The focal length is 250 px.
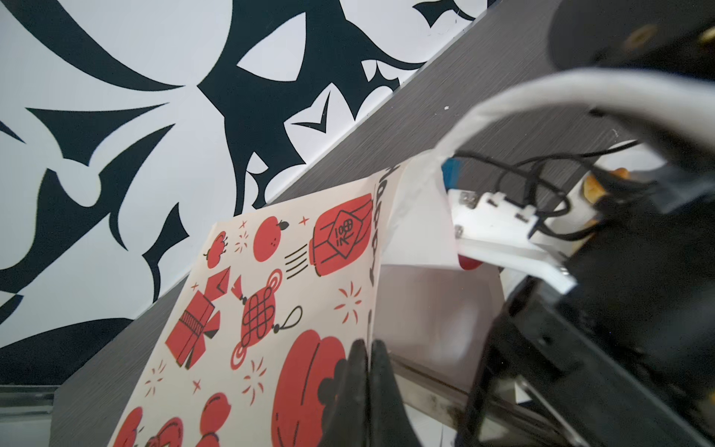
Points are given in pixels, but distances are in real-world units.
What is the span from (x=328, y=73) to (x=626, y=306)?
432 millimetres

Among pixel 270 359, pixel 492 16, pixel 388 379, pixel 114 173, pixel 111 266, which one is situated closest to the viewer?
pixel 388 379

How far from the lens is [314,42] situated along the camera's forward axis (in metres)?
0.373

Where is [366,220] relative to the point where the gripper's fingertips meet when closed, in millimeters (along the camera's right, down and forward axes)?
(1, -48, 42)

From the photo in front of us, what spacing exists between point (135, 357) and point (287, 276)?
1.205ft

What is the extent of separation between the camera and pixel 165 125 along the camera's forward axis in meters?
0.318

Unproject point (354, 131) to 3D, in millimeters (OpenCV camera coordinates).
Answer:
(-21, -137, 447)

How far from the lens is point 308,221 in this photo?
0.176 meters

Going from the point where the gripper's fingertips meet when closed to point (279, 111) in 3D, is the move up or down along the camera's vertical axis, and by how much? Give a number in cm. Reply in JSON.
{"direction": "up", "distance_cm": 20.2}

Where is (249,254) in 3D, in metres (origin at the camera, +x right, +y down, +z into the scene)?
(-0.095, 0.031, 0.203)

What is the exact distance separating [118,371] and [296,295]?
1.316 ft

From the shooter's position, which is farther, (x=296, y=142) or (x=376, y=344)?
(x=296, y=142)

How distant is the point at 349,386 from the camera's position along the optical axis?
0.071 metres

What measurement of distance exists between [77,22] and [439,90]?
447 mm

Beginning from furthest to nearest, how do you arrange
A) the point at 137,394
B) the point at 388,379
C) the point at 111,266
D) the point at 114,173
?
the point at 111,266
the point at 114,173
the point at 137,394
the point at 388,379

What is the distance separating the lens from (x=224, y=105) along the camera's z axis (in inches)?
13.58

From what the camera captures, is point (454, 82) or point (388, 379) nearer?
point (388, 379)

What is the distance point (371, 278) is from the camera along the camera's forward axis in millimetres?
112

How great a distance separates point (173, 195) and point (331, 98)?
0.284 m

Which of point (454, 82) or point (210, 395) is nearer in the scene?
point (210, 395)

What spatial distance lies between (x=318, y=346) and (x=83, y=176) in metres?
0.373

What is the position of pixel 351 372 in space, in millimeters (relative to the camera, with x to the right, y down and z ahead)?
(-5, 45, 76)

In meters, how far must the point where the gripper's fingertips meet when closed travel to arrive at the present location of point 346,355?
0.018

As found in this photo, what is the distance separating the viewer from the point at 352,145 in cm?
43.1

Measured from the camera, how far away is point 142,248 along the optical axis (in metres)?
0.375

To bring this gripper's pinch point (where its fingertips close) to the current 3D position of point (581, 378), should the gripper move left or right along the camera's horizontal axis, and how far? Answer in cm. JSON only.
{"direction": "right", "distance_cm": 7.4}

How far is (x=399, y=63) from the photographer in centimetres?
47.8
